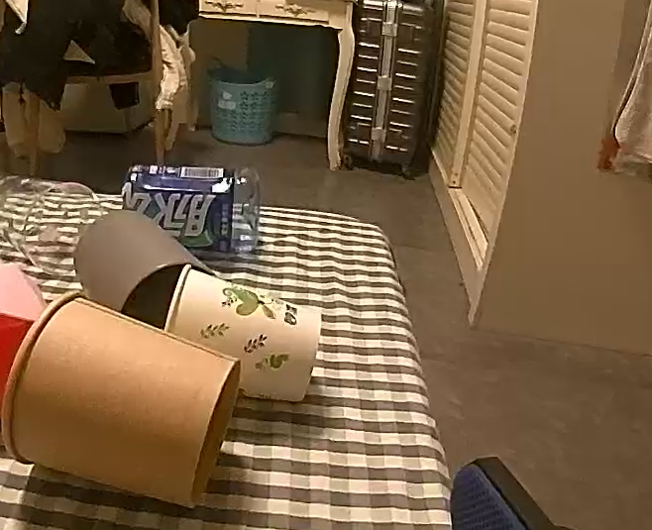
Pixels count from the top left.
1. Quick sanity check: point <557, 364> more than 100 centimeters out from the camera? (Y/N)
Y
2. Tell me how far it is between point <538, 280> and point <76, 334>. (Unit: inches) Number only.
52.3
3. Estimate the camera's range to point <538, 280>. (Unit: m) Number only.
1.420
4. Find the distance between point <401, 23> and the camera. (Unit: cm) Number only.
225.5
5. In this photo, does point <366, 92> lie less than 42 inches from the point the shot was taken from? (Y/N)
N
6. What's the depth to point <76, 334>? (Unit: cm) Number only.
24.7
